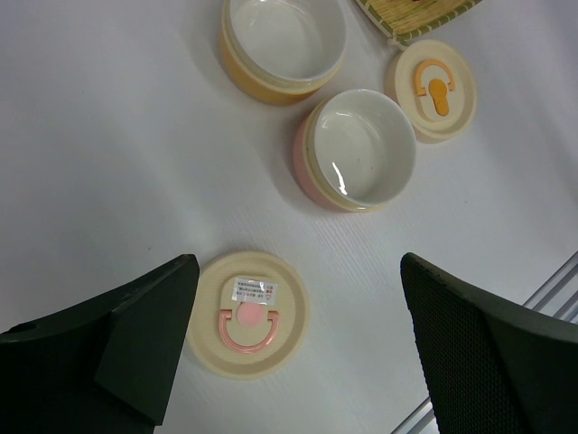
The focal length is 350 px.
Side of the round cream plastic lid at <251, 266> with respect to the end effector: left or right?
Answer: Left
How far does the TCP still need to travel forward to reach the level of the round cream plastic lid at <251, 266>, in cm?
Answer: 9 cm
